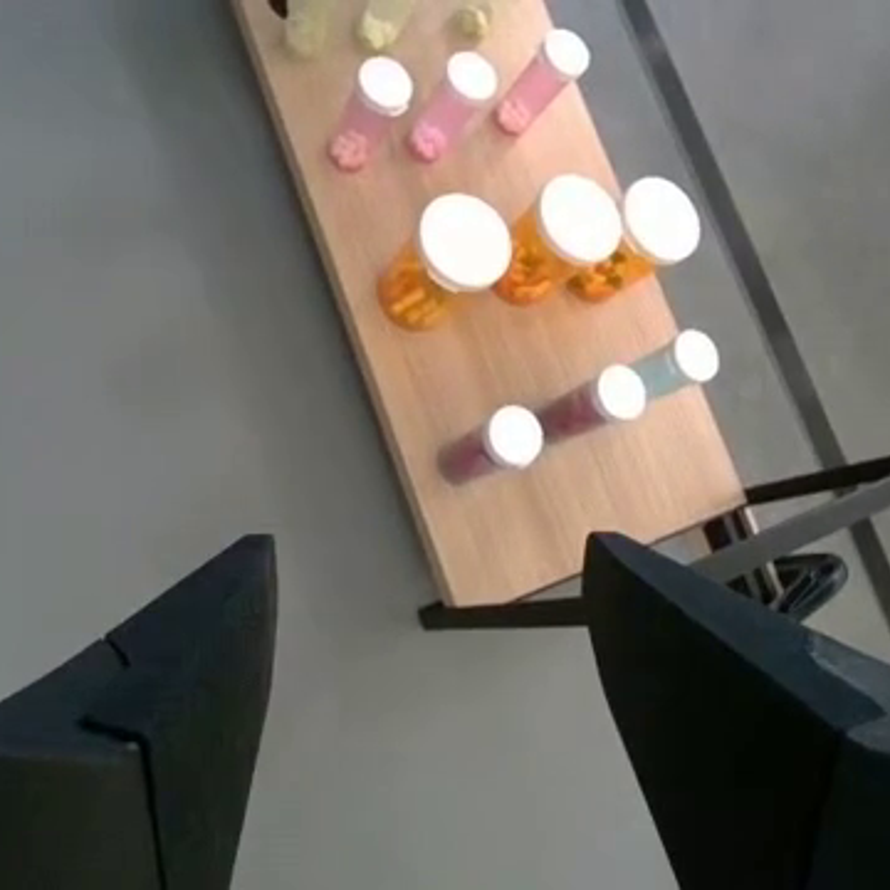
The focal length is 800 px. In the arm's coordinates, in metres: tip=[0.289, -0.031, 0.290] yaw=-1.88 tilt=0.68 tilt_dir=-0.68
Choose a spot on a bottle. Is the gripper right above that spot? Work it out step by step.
Bottle: at (567, 226)
Spot straight below the gripper: (217, 640)
Gap right in the picture ≈ 0.140 m
Gap up in the picture ≈ 0.185 m
Picture right, in the arm's axes = (cos(yaw), sin(yaw)) = (cos(-1.88), sin(-1.88)) = (-0.304, -0.953)
Picture up, in the arm's axes = (-sin(yaw), cos(yaw)) = (0.953, -0.304)
Move = gap right · picture right + gap up · picture up = 0.140 · (-0.304, -0.953) + 0.185 · (0.953, -0.304) = (0.134, -0.190) m
Goal = tip + move = (0.289, -0.031) + (0.134, -0.190) = (0.423, -0.221) m
Length of the move = √(0.134² + (-0.190)²) = 0.232 m
Lined up (within 0.02 m)? 0.232 ≥ 0.02, so no
